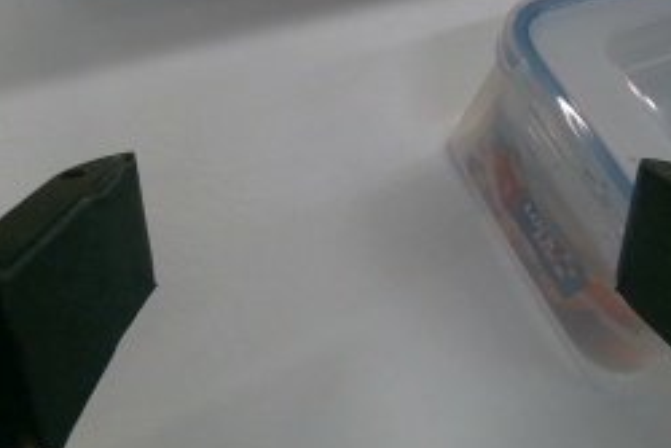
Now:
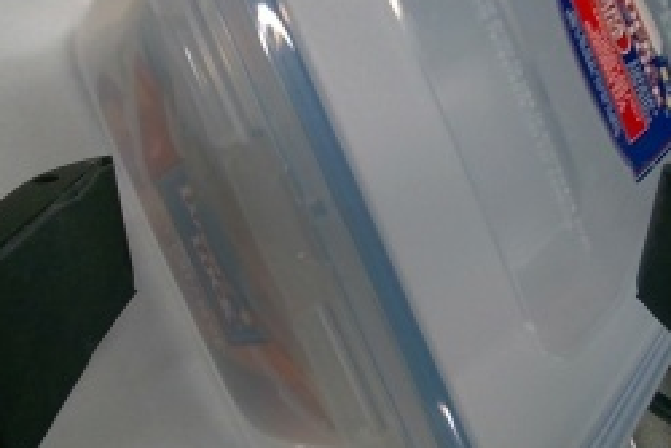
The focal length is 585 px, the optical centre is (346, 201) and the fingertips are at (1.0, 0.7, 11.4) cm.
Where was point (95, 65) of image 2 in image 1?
[465, 154]
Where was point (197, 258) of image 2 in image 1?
[538, 246]
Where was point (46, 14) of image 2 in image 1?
[432, 135]
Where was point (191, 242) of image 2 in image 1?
[534, 237]
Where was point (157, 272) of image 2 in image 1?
[508, 269]
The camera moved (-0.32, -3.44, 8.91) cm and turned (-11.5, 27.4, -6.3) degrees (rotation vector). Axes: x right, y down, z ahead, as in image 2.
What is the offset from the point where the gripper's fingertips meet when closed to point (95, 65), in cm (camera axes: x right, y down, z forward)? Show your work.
Match in image 1: (465, 154)
Lens distortion: small
Without the rotation = (465, 154) rotated by (11.5, -27.4, 6.3) degrees = (190, 26)
Disparity in x = 190 - 95 = 95 px
Pixels from centre = 190 - 346 = -156 px
Depth = (focal length * move right - pixels from centre * move ahead) / disparity = (585 * (-0.32) - (-156) * 8.91) / 95 = (-187.2 - (-1389.96)) / 95 = 1202.76 / 95 = 12.7 cm
Right of the camera = (x - centre x) * depth / focal length = (95 - 346) * 12.7 / 585 = -5.4 cm
Down from the camera = (y - centre y) * depth / focal length = (65 - 201) * 12.7 / 585 = -3.0 cm
From the fingertips = (right, down, depth) - fingertips = (-5.4, -3.0, 12.7) - (1.0, 0.7, 11.4) = (-6.4, -3.7, 1.3) cm
Would closing now pinch that exact spot? no
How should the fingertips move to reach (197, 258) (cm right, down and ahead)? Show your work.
Match in image 1: (538, 246)
Lens distortion: small
Without the rotation = (538, 246) rotated by (11.5, -27.4, 6.3) degrees = (251, 131)
Disparity in y = 131 - 258 = -127 px
Pixels from centre = 131 - 201 = -70 px
Depth = (focal length * move down - pixels from centre * move ahead) / disparity = (585 * (-3.44) - (-70) * 8.91) / (-127) = (-2012.4 - (-623.7)) / (-127) = -1388.7 / (-127) = 10.9 cm
Right of the camera = (x - centre x) * depth / focal length = (197 - 346) * 10.9 / 585 = -2.8 cm
Down from the camera = (y - centre y) * depth / focal length = (258 - 201) * 10.9 / 585 = 1.1 cm
From the fingertips = (right, down, depth) - fingertips = (-2.8, 1.1, 10.9) - (1.0, 0.7, 11.4) = (-3.8, 0.4, -0.5) cm
Would closing now pinch that exact spot? maybe
